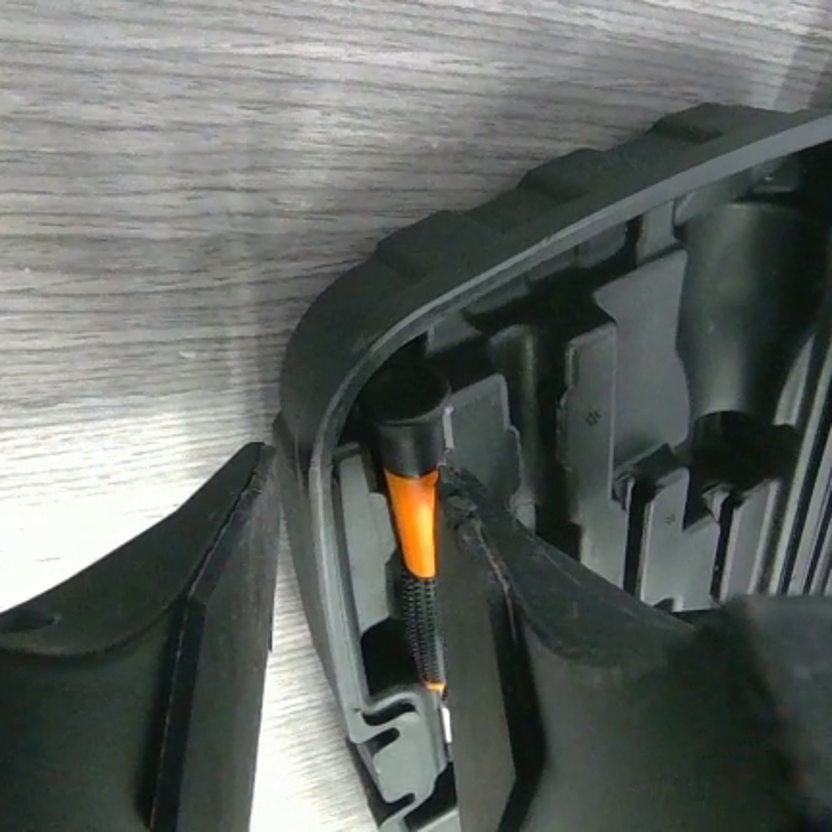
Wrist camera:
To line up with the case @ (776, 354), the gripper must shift right.
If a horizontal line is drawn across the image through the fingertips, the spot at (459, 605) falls below it.
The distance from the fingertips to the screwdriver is 1.8 cm.
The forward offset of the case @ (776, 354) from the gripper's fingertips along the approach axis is 5.9 cm.
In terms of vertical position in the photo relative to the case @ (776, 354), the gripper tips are further down.
